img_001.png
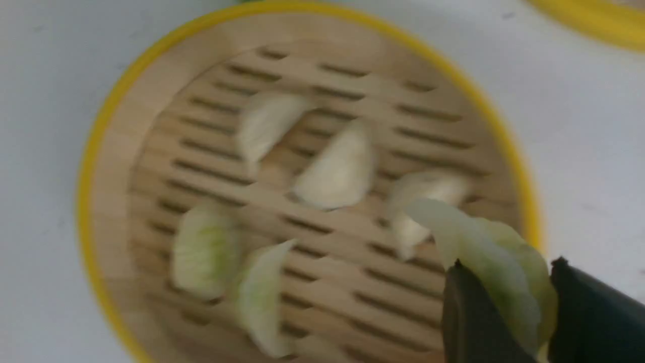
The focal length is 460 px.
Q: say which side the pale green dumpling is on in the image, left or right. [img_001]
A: left
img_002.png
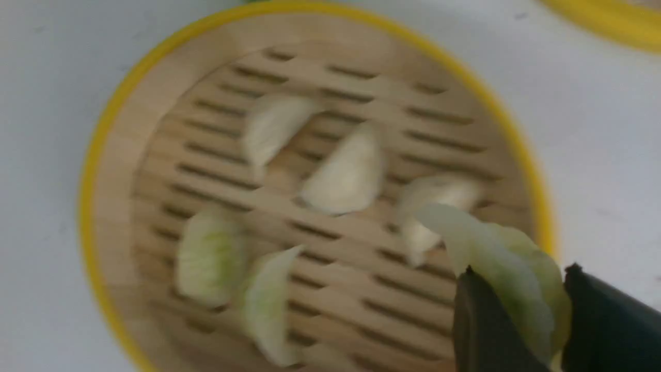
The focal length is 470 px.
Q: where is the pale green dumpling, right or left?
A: left
